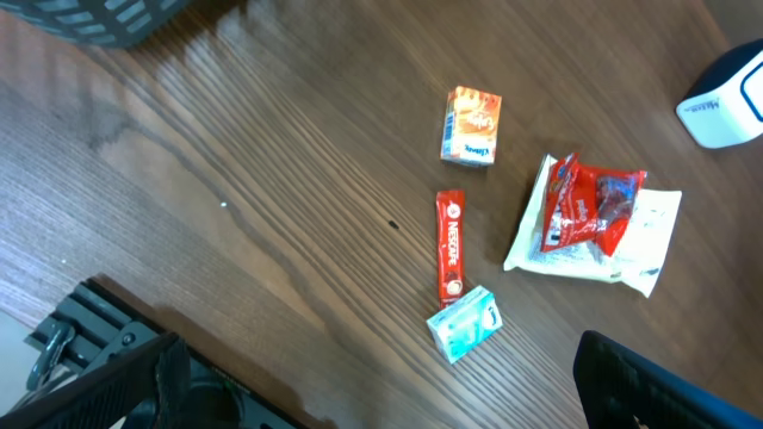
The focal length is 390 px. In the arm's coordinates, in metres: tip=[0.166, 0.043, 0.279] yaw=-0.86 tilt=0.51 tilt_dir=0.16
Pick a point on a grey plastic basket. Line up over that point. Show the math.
Grey plastic basket: at (107, 23)
Where the gripper would land: (294, 240)
Offset right in the image ≈ -0.135 m
Offset up in the image ≈ 0.161 m
Image right, in the arm's axes = (cos(yaw), sin(yaw)) = (cos(-0.86), sin(-0.86)) = (0.652, -0.758)
Image up, in the arm's axes = (-sin(yaw), cos(yaw)) = (0.758, 0.652)
Move = offset right · image right + offset up · image up = -0.135 · (0.652, -0.758) + 0.161 · (0.758, 0.652) = (0.034, 0.207) m
New position = tip + move = (0.166, 0.043) + (0.034, 0.207) = (0.200, 0.250) m
Length of the move = √(0.034² + 0.207²) = 0.210 m
Already lined up (within 0.02 m)? 0.210 ≥ 0.02, so no
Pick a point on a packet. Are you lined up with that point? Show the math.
Packet: at (467, 322)
Where the gripper would land: (294, 240)
Offset right in the image ≈ 0.174 m
Offset up in the image ≈ -0.083 m
Image right, in the arm's axes = (cos(yaw), sin(yaw)) = (cos(-0.86), sin(-0.86)) = (0.652, -0.758)
Image up, in the arm's axes = (-sin(yaw), cos(yaw)) = (0.758, 0.652)
Move = offset right · image right + offset up · image up = 0.174 · (0.652, -0.758) + (-0.083) · (0.758, 0.652) = (0.051, -0.186) m
New position = tip + move = (0.166, 0.043) + (0.051, -0.186) = (0.217, -0.143) m
Length of the move = √(0.051² + (-0.186)²) = 0.193 m
Lined up (within 0.02 m)? 0.193 ≥ 0.02, so no
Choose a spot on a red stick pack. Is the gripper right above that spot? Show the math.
Red stick pack: at (451, 198)
Where the gripper would land: (294, 240)
Offset right in the image ≈ 0.163 m
Offset up in the image ≈ 0.045 m
Image right, in the arm's axes = (cos(yaw), sin(yaw)) = (cos(-0.86), sin(-0.86)) = (0.652, -0.758)
Image up, in the arm's axes = (-sin(yaw), cos(yaw)) = (0.758, 0.652)
Move = offset right · image right + offset up · image up = 0.163 · (0.652, -0.758) + 0.045 · (0.758, 0.652) = (0.140, -0.094) m
New position = tip + move = (0.166, 0.043) + (0.140, -0.094) = (0.306, -0.051) m
Length of the move = √(0.140² + (-0.094)²) = 0.169 m
Lined up (within 0.02 m)? 0.169 ≥ 0.02, so no
